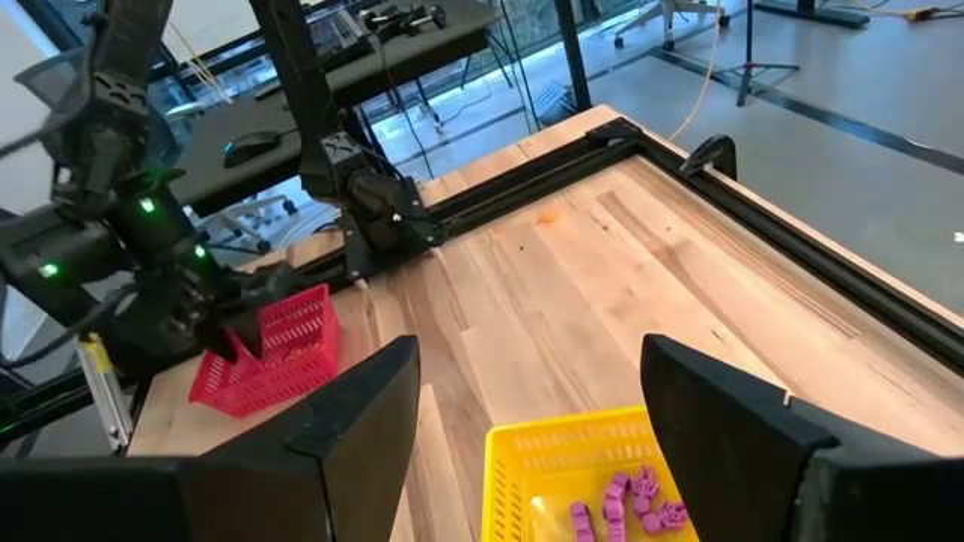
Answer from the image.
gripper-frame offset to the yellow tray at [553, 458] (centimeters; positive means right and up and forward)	(3.6, -20.6, 19.7)
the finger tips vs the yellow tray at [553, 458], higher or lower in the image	higher
